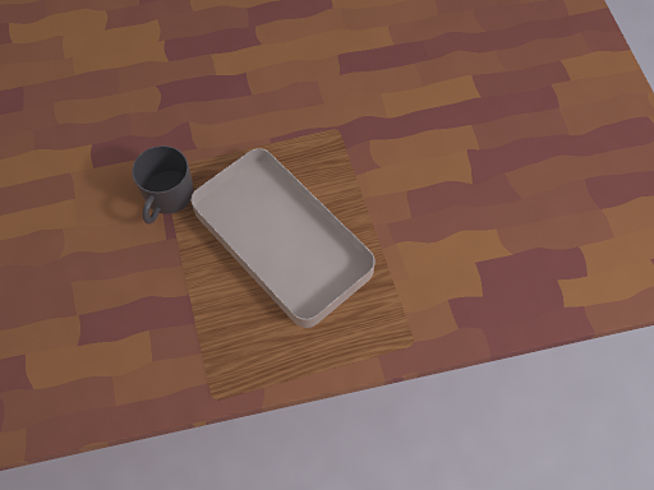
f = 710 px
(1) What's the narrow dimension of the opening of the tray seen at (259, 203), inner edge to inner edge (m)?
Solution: roughly 0.152 metres
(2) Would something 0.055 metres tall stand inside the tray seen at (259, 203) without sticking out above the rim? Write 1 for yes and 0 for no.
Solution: 0
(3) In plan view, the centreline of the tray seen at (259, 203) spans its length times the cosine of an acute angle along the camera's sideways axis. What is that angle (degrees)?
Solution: roughly 48°
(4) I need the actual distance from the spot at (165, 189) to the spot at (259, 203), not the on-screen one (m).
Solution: roughly 0.158 metres
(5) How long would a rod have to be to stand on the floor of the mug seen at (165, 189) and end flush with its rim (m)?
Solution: roughly 0.066 metres
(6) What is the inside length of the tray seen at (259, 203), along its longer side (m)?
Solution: roughly 0.286 metres
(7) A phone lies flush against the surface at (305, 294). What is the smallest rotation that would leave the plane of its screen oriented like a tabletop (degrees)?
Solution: roughly 0°
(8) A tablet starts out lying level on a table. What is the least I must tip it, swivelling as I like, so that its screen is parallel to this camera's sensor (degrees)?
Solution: roughly 26°
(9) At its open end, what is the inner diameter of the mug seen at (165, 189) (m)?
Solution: roughly 0.083 metres
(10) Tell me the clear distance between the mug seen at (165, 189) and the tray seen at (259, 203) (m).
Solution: roughly 0.009 metres
